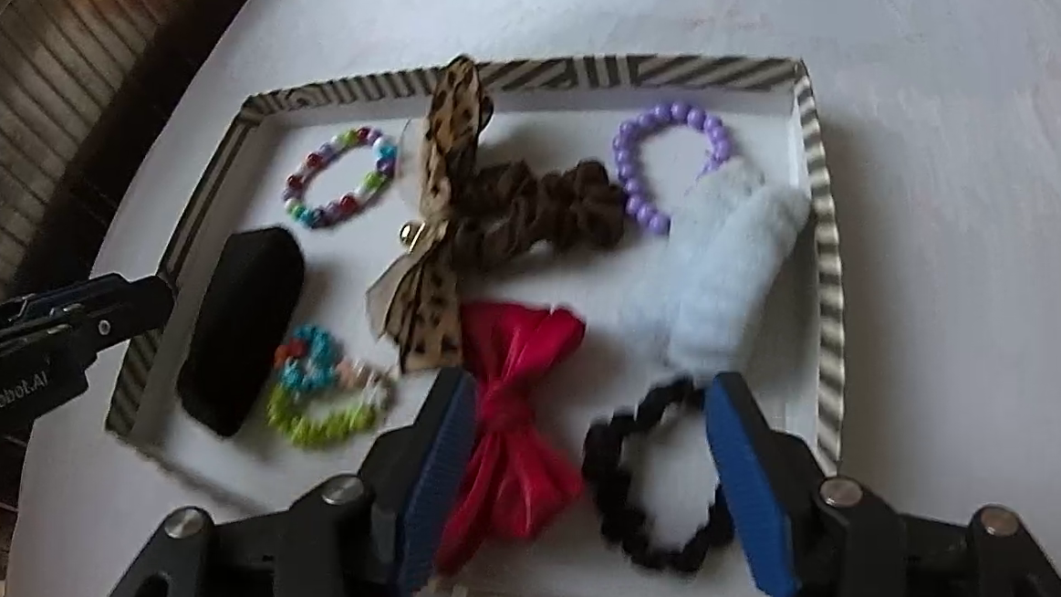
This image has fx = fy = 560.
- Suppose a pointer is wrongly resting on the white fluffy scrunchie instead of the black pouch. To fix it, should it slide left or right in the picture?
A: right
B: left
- B
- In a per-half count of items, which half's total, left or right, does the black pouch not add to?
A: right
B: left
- A
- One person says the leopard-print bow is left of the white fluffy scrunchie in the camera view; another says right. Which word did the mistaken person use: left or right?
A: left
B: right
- B
